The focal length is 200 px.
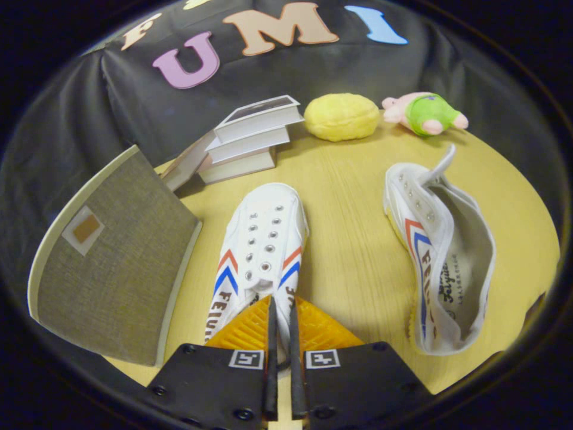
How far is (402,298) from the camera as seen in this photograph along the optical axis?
0.137 m

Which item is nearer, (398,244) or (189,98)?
(398,244)

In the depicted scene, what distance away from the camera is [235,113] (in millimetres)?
448

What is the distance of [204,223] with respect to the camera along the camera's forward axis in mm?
301

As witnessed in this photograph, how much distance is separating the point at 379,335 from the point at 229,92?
94.2cm

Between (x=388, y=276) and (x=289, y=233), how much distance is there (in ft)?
0.346

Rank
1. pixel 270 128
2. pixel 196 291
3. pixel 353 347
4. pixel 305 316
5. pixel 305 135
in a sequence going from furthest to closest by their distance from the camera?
1. pixel 305 135
2. pixel 270 128
3. pixel 196 291
4. pixel 305 316
5. pixel 353 347

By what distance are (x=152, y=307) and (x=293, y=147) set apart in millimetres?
443

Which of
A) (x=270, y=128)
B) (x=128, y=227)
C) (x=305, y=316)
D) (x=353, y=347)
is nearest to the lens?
(x=353, y=347)

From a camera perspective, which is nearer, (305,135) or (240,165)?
(240,165)

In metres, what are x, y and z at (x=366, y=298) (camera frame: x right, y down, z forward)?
(0.071, 0.085, 0.149)

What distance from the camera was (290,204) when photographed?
197mm

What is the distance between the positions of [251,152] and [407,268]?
33.9 centimetres

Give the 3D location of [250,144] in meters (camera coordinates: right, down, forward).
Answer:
(-0.069, -0.156, 0.353)

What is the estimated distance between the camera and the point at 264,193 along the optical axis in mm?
220

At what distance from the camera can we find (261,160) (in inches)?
14.28

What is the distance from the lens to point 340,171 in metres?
0.308

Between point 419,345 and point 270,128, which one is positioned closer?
point 419,345

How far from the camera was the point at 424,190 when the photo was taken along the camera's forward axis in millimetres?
124

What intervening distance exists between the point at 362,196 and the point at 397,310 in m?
0.171

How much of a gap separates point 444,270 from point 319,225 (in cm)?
15.2

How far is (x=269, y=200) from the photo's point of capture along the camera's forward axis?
0.680ft

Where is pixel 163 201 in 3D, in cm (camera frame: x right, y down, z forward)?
(-16.7, -2.3, 22.7)
